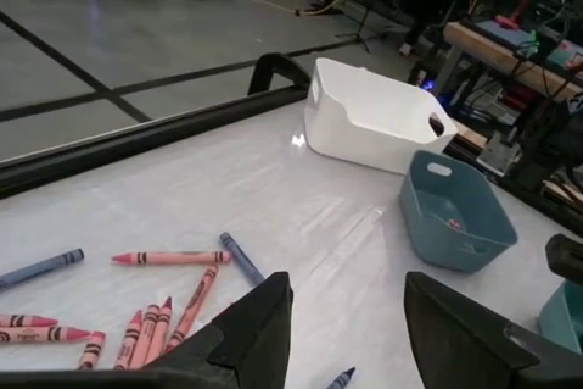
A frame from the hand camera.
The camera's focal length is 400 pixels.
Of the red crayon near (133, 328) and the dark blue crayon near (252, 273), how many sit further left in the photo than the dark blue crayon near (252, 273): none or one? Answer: one
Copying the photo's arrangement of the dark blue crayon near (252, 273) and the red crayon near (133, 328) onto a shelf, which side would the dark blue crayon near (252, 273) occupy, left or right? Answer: right
